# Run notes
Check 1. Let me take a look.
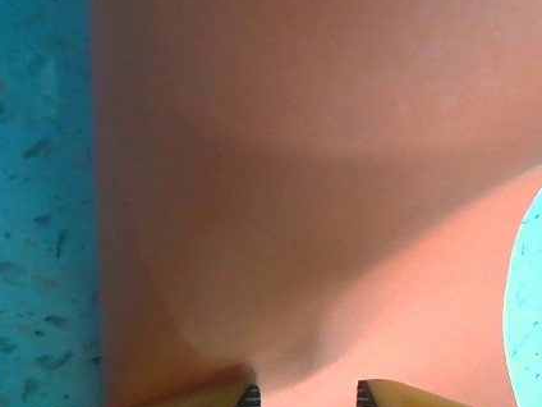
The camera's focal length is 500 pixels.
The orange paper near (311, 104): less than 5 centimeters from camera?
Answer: No
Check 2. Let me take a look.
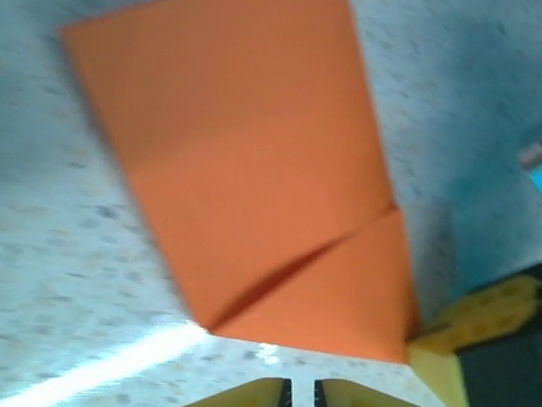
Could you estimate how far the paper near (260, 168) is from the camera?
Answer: Around 16.4 centimeters.
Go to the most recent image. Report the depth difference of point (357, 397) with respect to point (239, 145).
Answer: I'd say -8.0 centimeters.
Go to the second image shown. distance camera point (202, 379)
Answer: Roughly 17.3 centimeters from the viewpoint.
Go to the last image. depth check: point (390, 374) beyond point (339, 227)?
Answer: Yes
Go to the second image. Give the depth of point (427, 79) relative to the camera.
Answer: Around 20.5 centimeters.
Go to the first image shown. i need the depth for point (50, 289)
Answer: 6.6 centimeters, roughly.
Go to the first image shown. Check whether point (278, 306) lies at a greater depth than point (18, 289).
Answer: Yes
